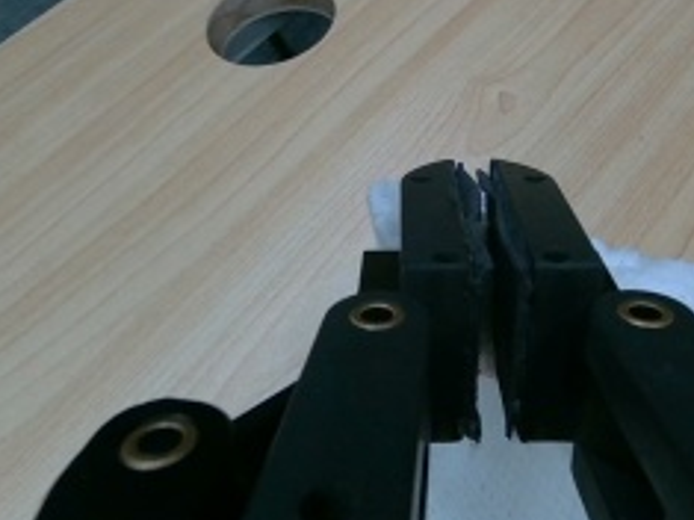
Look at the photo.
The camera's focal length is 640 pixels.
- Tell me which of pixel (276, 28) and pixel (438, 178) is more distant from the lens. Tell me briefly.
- Of the two, pixel (276, 28) and pixel (438, 178), the farther is pixel (276, 28).
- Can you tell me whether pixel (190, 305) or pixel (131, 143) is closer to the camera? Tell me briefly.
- Between pixel (190, 305) and pixel (131, 143), the one that comes first in depth is pixel (190, 305).
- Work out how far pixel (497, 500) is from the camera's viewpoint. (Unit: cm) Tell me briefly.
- The z-distance from the camera to pixel (497, 500) is 14.7 centimeters.
